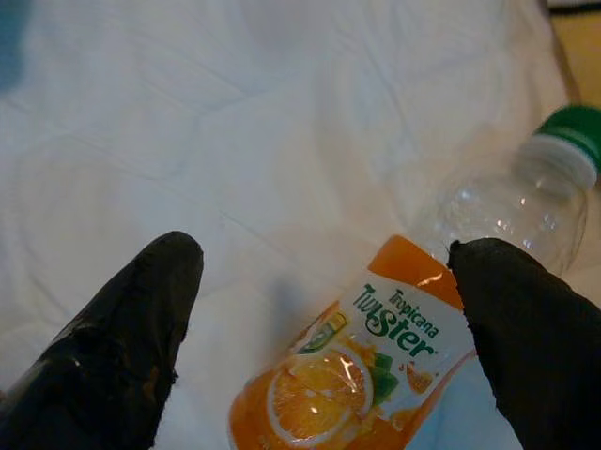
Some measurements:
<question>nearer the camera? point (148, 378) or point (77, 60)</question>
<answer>point (148, 378)</answer>
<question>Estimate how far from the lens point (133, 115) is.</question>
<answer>19.7 centimetres</answer>
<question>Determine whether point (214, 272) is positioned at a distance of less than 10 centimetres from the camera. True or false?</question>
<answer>false</answer>
